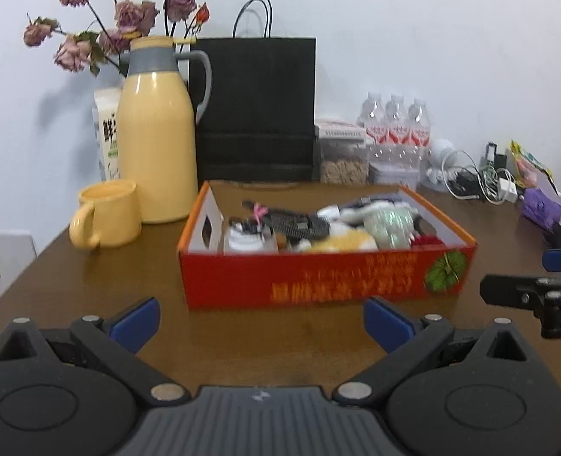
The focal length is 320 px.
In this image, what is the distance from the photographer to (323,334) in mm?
295

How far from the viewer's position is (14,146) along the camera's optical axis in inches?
25.80

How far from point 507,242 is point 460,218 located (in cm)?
12.4

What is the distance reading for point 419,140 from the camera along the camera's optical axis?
716mm

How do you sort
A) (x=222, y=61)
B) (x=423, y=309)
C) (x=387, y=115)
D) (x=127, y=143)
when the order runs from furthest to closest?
(x=387, y=115), (x=222, y=61), (x=127, y=143), (x=423, y=309)

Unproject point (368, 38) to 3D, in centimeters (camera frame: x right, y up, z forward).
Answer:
(21.8, 45.2, 65.4)

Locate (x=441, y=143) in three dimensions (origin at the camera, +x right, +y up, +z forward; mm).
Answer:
(414, 213, 726)

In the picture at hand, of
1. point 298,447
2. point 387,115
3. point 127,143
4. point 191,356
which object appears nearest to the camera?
point 298,447

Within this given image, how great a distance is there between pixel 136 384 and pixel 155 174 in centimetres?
47.0

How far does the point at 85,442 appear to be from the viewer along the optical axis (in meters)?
0.04

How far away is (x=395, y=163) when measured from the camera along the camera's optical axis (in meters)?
0.72

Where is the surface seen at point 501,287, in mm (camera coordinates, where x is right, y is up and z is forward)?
(129, -35, 151)

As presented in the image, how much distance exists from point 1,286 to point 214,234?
3.341 ft

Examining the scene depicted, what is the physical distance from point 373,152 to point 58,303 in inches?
27.03

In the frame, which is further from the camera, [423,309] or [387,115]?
[387,115]

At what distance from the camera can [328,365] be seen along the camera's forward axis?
258mm

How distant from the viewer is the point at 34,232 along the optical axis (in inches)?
30.21

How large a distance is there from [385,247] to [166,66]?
1.399 ft

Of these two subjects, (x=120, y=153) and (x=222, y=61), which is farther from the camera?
(x=222, y=61)

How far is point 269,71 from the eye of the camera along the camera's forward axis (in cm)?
57.5

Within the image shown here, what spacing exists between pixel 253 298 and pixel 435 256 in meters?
0.20

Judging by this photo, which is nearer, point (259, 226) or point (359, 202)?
point (259, 226)

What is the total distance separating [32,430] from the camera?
0.119 ft
